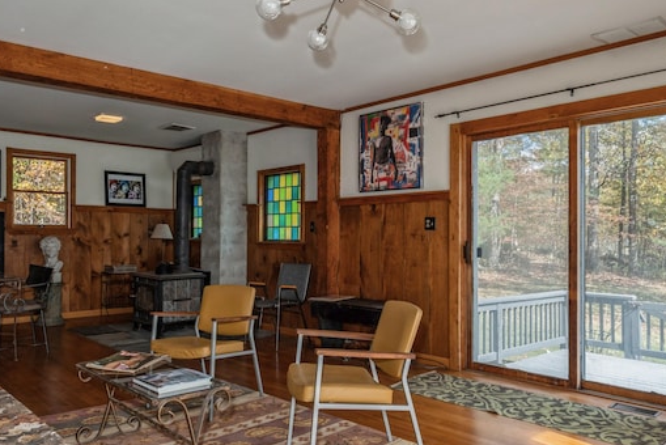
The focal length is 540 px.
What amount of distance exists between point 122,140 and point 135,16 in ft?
15.8

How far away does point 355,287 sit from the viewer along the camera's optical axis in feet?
18.9

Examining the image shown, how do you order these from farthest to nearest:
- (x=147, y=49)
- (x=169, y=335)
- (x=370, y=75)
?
(x=169, y=335)
(x=370, y=75)
(x=147, y=49)

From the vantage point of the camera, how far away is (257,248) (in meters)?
7.12

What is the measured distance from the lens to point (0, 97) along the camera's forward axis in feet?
17.7

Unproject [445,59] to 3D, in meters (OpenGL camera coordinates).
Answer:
(0.87, 1.26, -4.24)

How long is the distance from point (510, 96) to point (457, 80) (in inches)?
20.3

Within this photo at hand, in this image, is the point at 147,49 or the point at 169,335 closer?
the point at 147,49

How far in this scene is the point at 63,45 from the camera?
3.83 metres

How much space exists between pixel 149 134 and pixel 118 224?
1.58 metres

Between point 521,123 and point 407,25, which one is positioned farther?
point 521,123

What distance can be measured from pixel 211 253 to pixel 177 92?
2873 millimetres

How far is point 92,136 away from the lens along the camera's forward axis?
24.6ft

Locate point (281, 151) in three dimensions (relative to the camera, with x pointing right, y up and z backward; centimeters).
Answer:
(-64, 89, -680)

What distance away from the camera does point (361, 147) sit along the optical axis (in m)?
5.65

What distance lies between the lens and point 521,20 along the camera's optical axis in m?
3.49

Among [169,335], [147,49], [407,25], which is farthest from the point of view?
[169,335]

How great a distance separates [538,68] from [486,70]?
0.40 metres

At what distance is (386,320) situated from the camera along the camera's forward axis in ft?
9.92

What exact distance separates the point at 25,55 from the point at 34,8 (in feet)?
2.46

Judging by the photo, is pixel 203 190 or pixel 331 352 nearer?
pixel 331 352

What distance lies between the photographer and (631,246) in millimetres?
3968

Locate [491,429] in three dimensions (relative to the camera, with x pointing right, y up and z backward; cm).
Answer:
(96, -126, -329)
